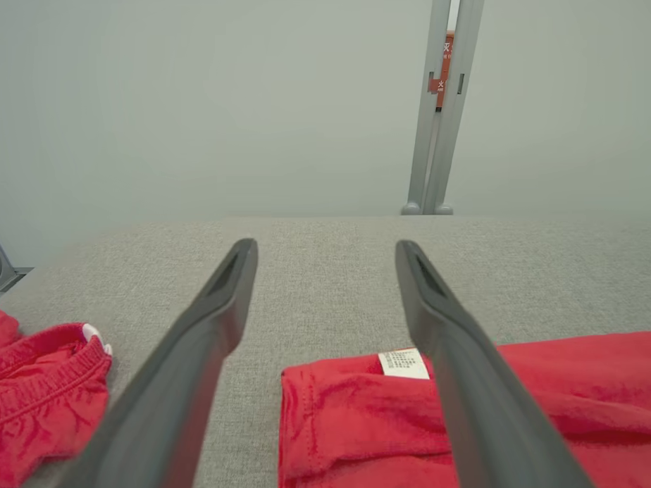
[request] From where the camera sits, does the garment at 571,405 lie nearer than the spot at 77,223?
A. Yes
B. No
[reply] A.
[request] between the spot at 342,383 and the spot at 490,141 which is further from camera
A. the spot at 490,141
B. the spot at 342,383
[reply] A.
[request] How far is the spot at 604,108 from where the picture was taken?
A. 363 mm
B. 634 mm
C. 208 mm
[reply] B.
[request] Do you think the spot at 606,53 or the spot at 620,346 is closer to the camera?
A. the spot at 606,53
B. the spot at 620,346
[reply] B.
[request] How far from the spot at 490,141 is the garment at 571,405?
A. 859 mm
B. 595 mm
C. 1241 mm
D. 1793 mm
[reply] B.
